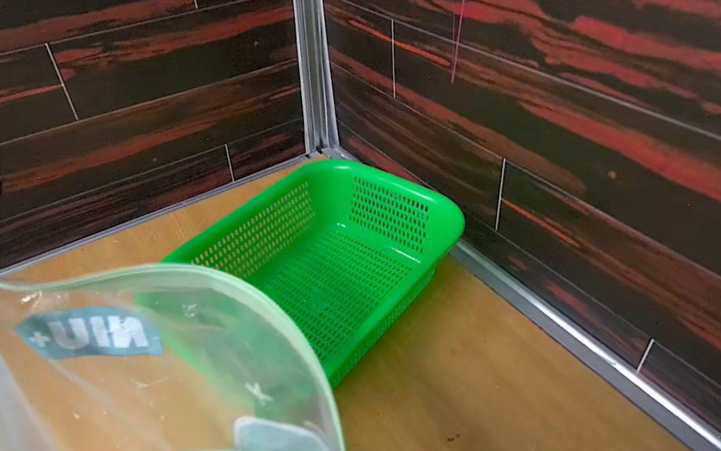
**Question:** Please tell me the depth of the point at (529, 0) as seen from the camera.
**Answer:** about 50.1 cm

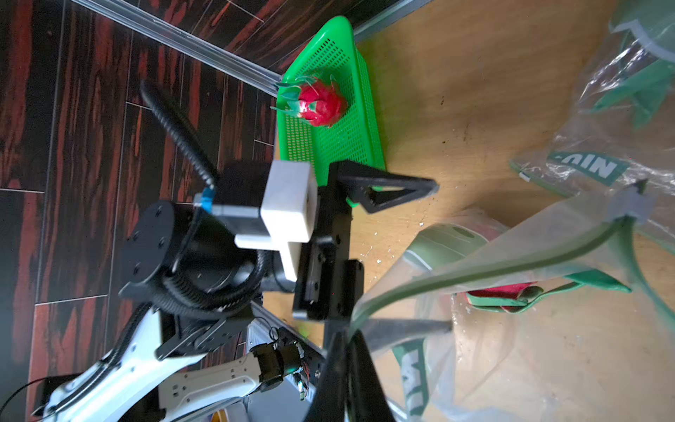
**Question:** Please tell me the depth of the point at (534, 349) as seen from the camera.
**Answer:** about 30.5 cm

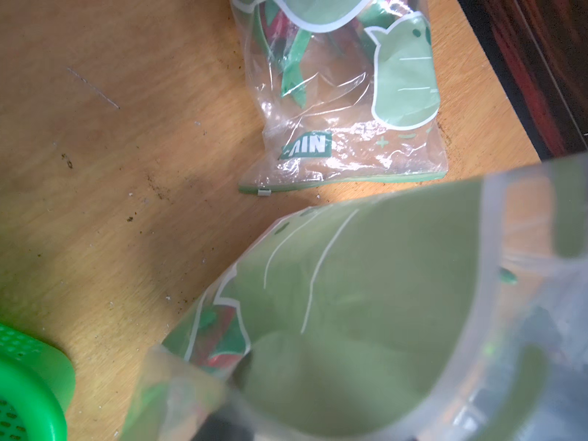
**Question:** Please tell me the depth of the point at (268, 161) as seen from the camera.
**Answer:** about 24.7 cm

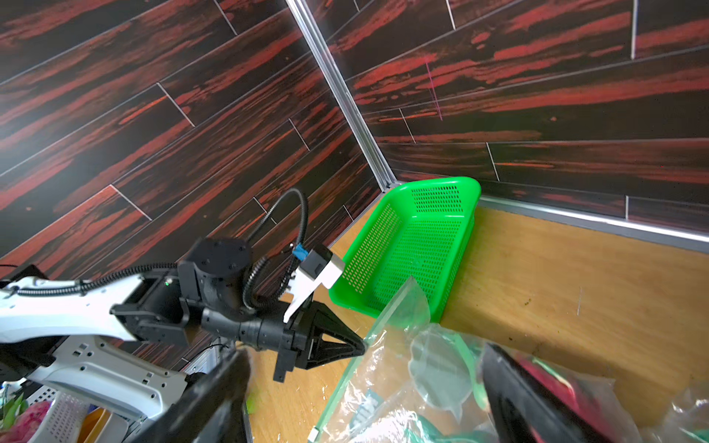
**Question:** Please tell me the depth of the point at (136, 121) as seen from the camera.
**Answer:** about 60.0 cm

